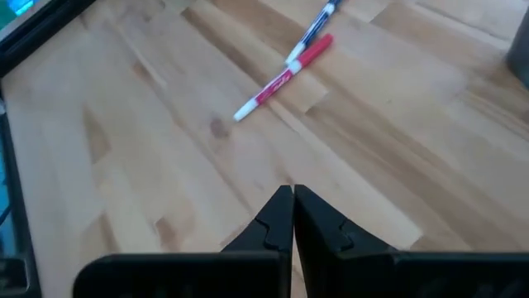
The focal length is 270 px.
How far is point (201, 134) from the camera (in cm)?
29.7
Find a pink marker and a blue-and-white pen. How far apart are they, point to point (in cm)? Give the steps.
Pink marker: at (320, 45), depth: about 28.6 cm
Blue-and-white pen: at (300, 49), depth: about 29.3 cm
Difference in the image plane: about 2.0 cm
Depth difference = 29.3 - 28.6 = 0.7 cm
Straight-line distance = sqrt(difference in the image plane^2 + depth difference^2) = sqrt(2.0^2 + 0.7^2) = 2.1 cm
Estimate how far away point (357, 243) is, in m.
0.061
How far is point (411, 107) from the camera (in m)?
0.235
